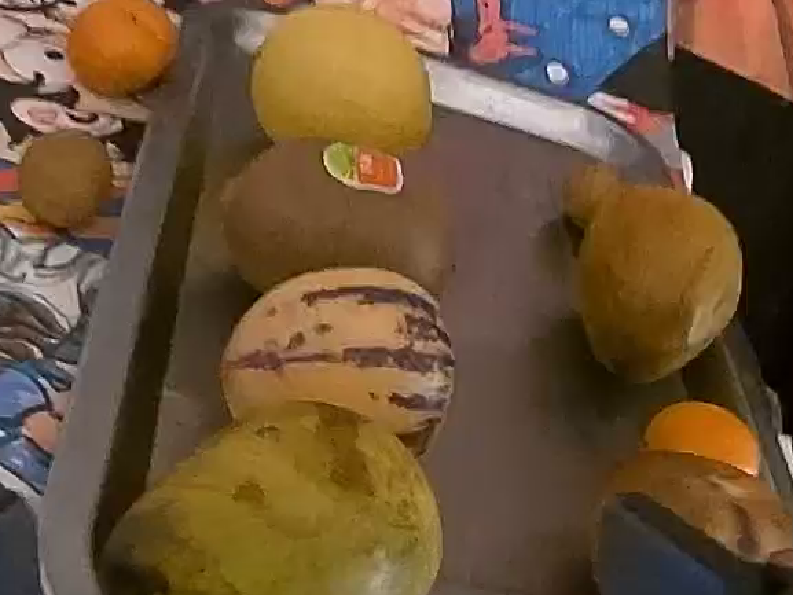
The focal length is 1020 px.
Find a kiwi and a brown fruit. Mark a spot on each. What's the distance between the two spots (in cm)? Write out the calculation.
Kiwi: pixel (333, 220), depth ≈ 25.5 cm
Brown fruit: pixel (65, 179), depth ≈ 27.0 cm
Offset in the image plane ≈ 7.3 cm
Depth offset = 27.0 - 25.5 = 1.5 cm
Distance = √(offset in the image plane² + depth offset²) = √(7.3² + 1.5²) = 7.5 cm
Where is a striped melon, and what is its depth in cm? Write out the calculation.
Pixel: (340, 357)
Edges: (232, 331), (455, 368)
Size in the image = √((455 - 232)² + (368 - 331)²) = 226 px
True size ≈ 5.0 cm
Distance from the camera = focal length · true size / size in the image = 1020 · 5.0 / 226 = 22.6 cm
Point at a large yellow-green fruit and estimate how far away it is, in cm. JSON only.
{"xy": [282, 543], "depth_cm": 16.5}
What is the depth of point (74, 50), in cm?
33.0
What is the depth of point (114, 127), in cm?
32.8
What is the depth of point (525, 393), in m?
0.293
